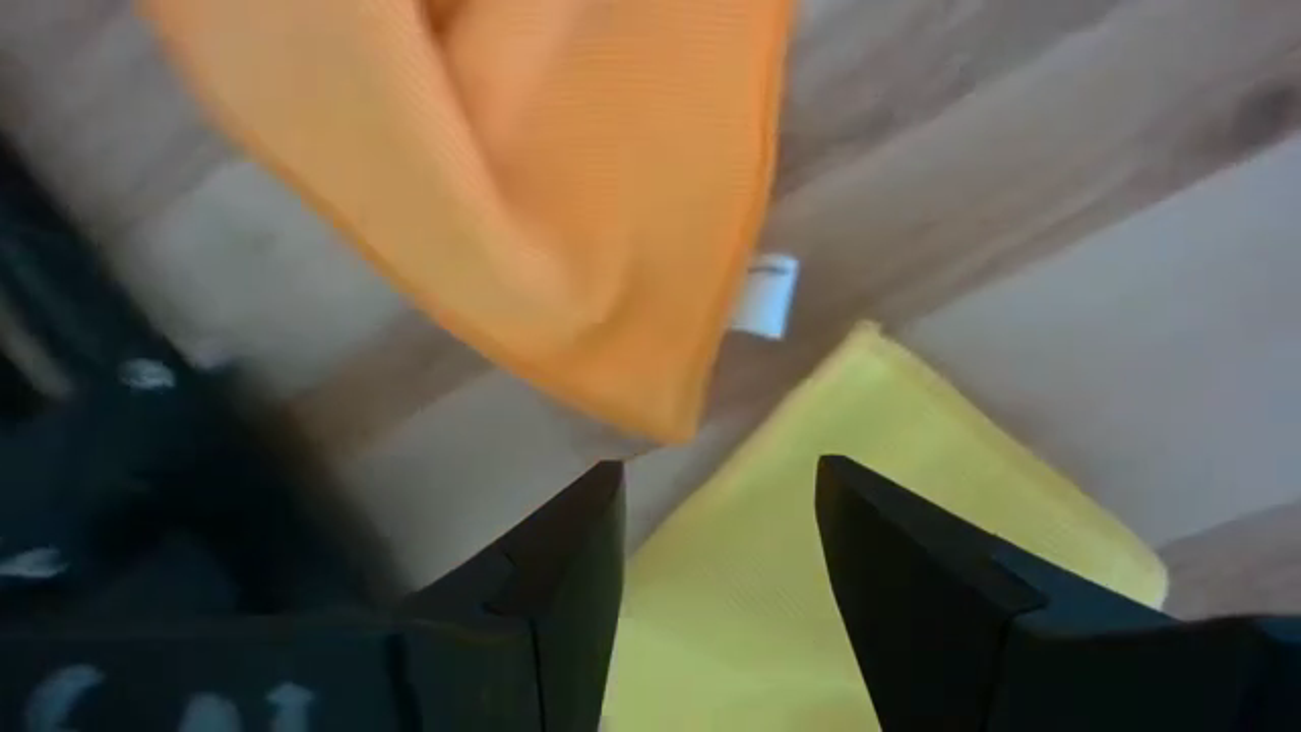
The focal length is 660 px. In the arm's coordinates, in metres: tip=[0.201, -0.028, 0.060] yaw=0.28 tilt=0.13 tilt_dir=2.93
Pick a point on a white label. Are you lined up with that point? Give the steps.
White label: pixel (761, 314)
Where the gripper would land: (725, 365)
Error right in the picture ≈ 0.009 m
Error up in the picture ≈ 0.016 m
Picture right, in the arm's axes = (cos(yaw), sin(yaw)) = (cos(0.28), sin(0.28)) = (0.961, 0.276)
Picture up, in the arm's axes = (-sin(yaw), cos(yaw)) = (-0.276, 0.961)
Move = error right * picture right + error up * picture up = 0.009 * (0.961, 0.276) + 0.016 * (-0.276, 0.961) = (0.004, 0.018) m
Goal = tip + move = (0.201, -0.028) + (0.004, 0.018) = (0.205, -0.010) m
Distance to move = sqrt(0.004^2 + 0.018^2) = 0.018 m
Lined up (within 0.02 m)? 0.018 < 0.02, so yes
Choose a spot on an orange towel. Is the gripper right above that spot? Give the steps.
Orange towel: pixel (525, 141)
Where the gripper would land: (725, 365)
Error right in the picture ≈ -0.049 m
Error up in the picture ≈ 0.059 m
Picture right, in the arm's axes = (cos(yaw), sin(yaw)) = (cos(0.28), sin(0.28)) = (0.961, 0.276)
Picture up, in the arm's axes = (-sin(yaw), cos(yaw)) = (-0.276, 0.961)
Move = error right * picture right + error up * picture up = -0.049 * (0.961, 0.276) + 0.059 * (-0.276, 0.961) = (-0.063, 0.043) m
Goal = tip + move = (0.201, -0.028) + (-0.063, 0.043) = (0.138, 0.015) m
Distance to move = sqrt((-0.063)^2 + 0.043^2) = 0.076 m
Lined up (within 0.02 m)? 0.076 >= 0.02, so no
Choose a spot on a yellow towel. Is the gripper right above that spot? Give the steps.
Yellow towel: pixel (734, 657)
Where the gripper would land: (725, 365)
Error right in the picture ≈ 0.006 m
Error up in the picture ≈ -0.082 m
Picture right, in the arm's axes = (cos(yaw), sin(yaw)) = (cos(0.28), sin(0.28)) = (0.961, 0.276)
Picture up, in the arm's axes = (-sin(yaw), cos(yaw)) = (-0.276, 0.961)
Move = error right * picture right + error up * picture up = 0.006 * (0.961, 0.276) + (-0.082) * (-0.276, 0.961) = (0.028, -0.077) m
Goal = tip + move = (0.201, -0.028) + (0.028, -0.077) = (0.229, -0.105) m
Distance to move = sqrt(0.028^2 + (-0.077)^2) = 0.082 m
Lined up (within 0.02 m)? 0.082 >= 0.02, so no
